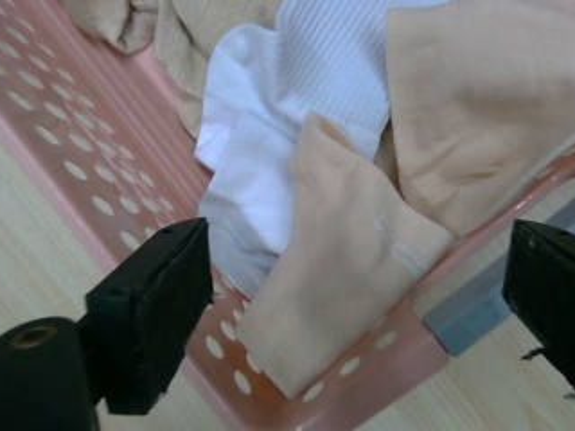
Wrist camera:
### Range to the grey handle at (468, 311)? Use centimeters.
11.0

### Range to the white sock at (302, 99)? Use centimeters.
17.2

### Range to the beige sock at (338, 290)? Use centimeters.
14.8

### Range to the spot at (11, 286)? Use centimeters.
21.5

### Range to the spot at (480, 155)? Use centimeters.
16.1

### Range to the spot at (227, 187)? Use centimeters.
18.1

